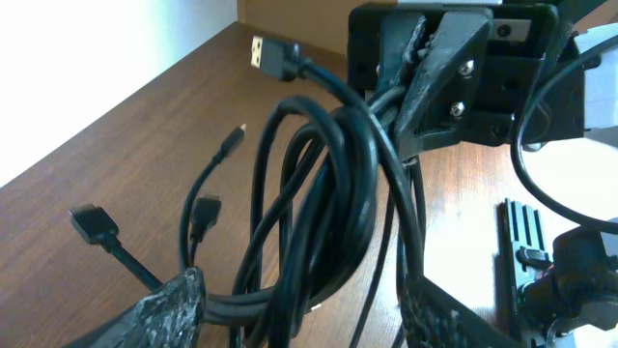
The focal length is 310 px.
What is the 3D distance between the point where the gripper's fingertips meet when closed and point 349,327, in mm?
346

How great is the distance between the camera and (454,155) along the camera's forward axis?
2.130ft

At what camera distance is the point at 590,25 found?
610 mm

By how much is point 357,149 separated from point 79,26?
1.925 ft

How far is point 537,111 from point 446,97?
0.110m

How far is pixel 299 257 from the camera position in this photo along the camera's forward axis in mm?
84

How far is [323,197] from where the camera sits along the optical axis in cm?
8.7

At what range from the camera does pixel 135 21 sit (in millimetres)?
578

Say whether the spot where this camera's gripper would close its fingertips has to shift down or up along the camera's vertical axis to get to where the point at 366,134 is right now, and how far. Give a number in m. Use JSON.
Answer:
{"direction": "up", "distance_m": 0.045}

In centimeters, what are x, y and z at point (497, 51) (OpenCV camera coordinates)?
(9.7, -6.3, 16.0)

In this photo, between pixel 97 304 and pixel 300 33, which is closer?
pixel 97 304

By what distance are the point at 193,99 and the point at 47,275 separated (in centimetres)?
39.4

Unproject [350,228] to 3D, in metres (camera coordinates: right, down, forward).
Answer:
(0.011, 0.014, 0.083)

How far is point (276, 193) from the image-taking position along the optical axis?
518mm

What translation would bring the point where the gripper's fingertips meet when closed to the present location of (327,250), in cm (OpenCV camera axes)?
(0.6, -1.3, -0.9)

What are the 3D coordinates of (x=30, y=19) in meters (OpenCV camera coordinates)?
(-0.375, -0.208, 0.418)

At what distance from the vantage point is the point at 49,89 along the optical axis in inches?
18.60

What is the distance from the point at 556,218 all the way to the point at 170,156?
704 millimetres

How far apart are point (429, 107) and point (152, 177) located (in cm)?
47.6

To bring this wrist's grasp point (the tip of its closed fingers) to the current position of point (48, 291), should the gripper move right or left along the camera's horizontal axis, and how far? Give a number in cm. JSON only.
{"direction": "left", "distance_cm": 31.3}

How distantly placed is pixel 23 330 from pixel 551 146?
3.214ft

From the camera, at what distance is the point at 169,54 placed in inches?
27.22

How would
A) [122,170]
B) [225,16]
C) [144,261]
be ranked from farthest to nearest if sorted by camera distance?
[225,16] → [122,170] → [144,261]

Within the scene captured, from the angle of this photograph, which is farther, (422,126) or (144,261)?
(144,261)

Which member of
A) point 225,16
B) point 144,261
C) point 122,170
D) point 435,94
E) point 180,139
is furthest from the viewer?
point 225,16

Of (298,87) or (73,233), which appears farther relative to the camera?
(298,87)

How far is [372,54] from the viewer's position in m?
0.181
